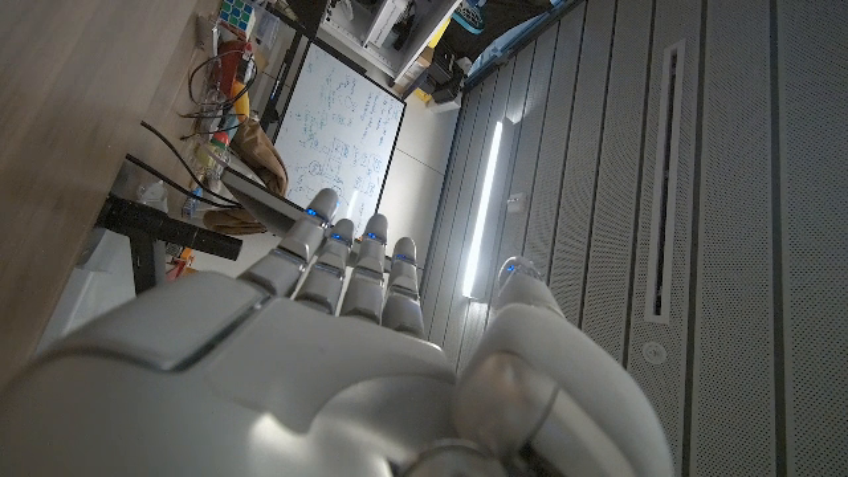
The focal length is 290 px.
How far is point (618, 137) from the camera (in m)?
1.47
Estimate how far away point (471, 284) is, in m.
2.02
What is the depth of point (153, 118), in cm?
50.5
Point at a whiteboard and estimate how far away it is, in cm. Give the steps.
Position in the image: (339, 126)
Edges: (282, 120), (389, 159)
Size in pixels = √((389 - 282)² + (159 - 120)²) = 114 px
True size ≈ 72.0 cm
Distance from the camera = focal length × true size / size in pixels = 290 × 72.0 / 114 = 183.2 cm
